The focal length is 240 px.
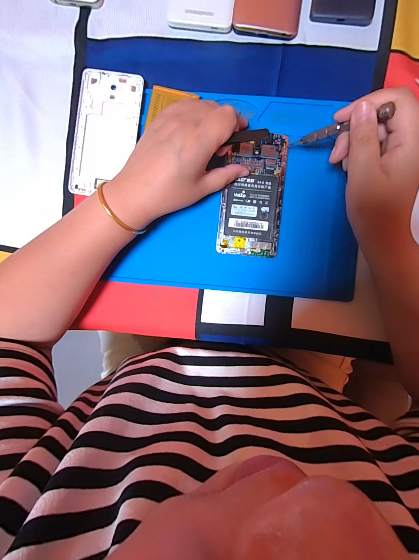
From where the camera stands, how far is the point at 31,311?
24.1 centimetres

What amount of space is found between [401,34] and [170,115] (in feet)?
0.929

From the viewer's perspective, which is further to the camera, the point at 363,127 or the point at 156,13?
the point at 156,13

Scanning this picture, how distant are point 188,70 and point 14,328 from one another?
33.6 centimetres

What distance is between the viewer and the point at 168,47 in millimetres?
268

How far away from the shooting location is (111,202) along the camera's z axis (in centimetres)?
22.8

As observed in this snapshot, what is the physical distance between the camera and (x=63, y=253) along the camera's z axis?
236 millimetres

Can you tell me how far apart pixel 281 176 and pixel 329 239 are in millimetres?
92

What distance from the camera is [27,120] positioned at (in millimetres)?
282

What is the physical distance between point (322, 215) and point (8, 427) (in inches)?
13.74

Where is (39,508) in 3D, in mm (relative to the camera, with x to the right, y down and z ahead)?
(-97, 130, 152)

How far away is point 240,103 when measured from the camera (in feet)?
0.879

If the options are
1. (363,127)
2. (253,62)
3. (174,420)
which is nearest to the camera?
(363,127)

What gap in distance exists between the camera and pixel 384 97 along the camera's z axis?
177mm

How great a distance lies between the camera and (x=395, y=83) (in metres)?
0.252

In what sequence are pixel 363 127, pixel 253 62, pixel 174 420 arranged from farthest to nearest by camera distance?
pixel 253 62 > pixel 174 420 > pixel 363 127

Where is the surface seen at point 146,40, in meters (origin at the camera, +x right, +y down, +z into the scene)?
(-0.072, -0.281, 0.267)

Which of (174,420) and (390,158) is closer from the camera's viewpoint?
(390,158)

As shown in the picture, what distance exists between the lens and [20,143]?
28.8cm

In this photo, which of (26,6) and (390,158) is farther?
(26,6)

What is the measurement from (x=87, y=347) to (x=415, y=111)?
562mm

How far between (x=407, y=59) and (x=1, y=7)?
0.476 metres

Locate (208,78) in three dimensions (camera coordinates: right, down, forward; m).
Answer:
(-0.001, -0.240, 0.273)
